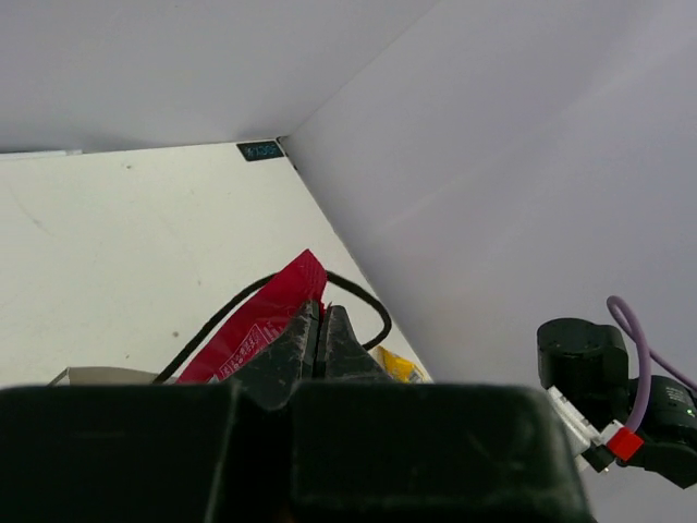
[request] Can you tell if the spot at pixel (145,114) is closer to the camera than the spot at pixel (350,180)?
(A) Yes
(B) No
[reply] (A) Yes
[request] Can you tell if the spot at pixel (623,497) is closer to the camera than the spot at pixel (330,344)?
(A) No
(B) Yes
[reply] (A) No
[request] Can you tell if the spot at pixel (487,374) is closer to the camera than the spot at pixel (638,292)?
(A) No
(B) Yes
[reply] (A) No
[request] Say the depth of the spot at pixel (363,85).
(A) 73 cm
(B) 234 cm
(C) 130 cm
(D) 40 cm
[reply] (A) 73 cm
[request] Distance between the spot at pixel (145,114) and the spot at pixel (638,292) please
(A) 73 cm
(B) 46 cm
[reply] (A) 73 cm
